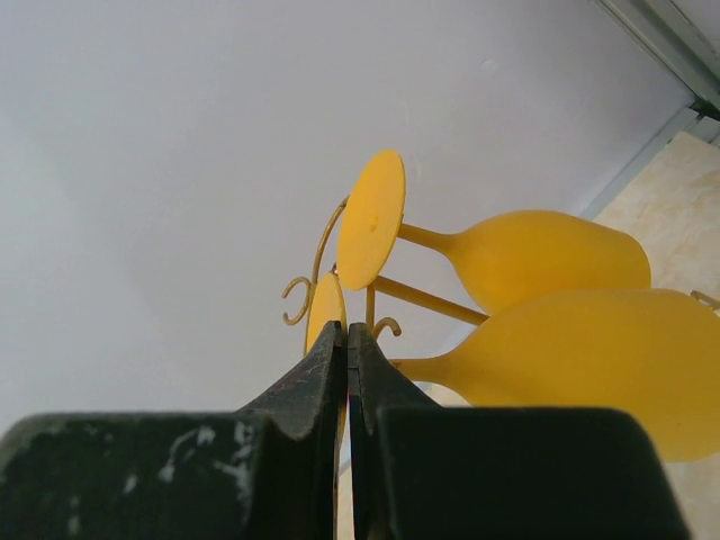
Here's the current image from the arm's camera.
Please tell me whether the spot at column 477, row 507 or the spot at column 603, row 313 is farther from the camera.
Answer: spot at column 603, row 313
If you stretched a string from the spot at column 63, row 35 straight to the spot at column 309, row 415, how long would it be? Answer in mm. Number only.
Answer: 438
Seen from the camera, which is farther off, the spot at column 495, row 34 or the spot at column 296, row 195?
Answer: spot at column 296, row 195
